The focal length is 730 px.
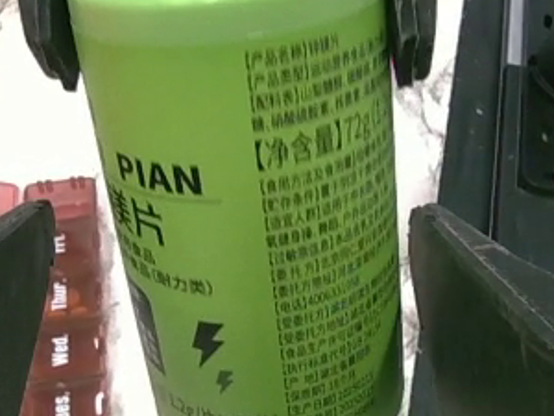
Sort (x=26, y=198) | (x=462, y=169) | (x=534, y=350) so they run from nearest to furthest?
(x=534, y=350)
(x=26, y=198)
(x=462, y=169)

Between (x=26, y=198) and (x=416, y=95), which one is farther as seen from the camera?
(x=416, y=95)

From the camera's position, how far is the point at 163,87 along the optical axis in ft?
0.312

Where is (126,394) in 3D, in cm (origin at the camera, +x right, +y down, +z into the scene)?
(-7.3, 8.9, 35.8)

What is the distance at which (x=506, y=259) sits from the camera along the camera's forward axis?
0.368 feet

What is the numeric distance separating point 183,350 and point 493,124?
40.4cm

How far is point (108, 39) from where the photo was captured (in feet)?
0.311

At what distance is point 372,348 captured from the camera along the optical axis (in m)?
0.123

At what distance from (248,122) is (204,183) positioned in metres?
0.011

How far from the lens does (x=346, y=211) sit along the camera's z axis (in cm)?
10.7

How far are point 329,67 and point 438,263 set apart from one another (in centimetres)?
5.0

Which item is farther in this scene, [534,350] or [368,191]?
[368,191]

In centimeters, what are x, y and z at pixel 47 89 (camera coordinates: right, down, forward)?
(-14.9, -7.7, 46.0)

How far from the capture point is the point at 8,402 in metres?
0.130

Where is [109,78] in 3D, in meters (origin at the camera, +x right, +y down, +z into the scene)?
(-0.023, -0.018, 0.099)

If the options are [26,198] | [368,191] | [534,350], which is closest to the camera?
[534,350]

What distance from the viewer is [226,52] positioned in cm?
9.1

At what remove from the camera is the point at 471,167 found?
1.509 ft

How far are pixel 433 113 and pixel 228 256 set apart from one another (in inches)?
15.43

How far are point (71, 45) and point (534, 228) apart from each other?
14.80 inches

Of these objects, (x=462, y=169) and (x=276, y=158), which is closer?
(x=276, y=158)

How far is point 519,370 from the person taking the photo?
92 mm

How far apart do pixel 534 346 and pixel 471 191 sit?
1.232 feet
